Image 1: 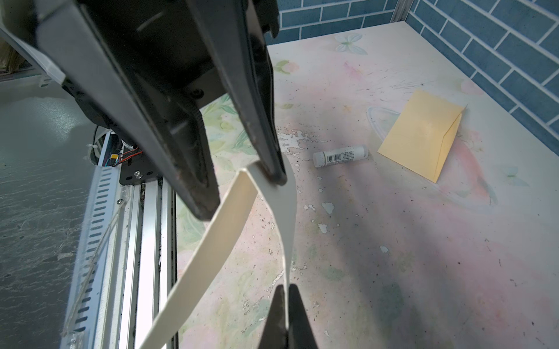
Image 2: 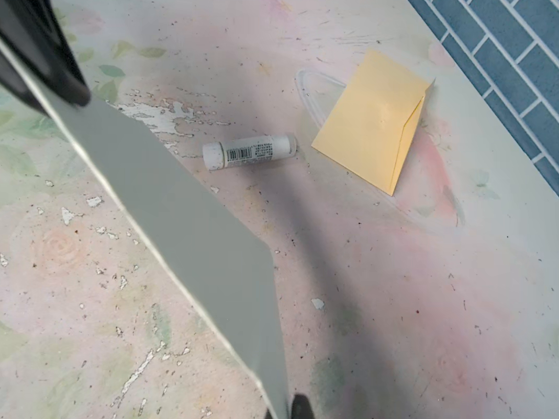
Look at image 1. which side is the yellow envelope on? Right
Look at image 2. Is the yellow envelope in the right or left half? Right
